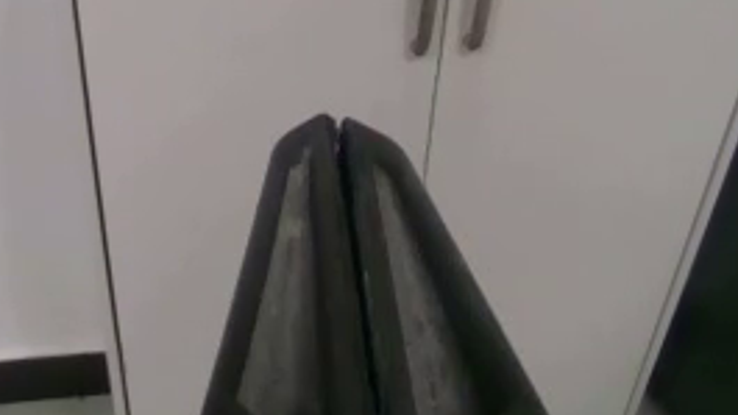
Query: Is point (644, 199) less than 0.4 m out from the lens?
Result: No.
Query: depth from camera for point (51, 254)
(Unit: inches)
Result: 37.9
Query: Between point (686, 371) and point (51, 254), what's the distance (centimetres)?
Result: 74.3
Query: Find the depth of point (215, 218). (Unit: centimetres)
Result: 66.6
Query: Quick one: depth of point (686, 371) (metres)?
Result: 1.111
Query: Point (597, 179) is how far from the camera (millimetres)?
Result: 741
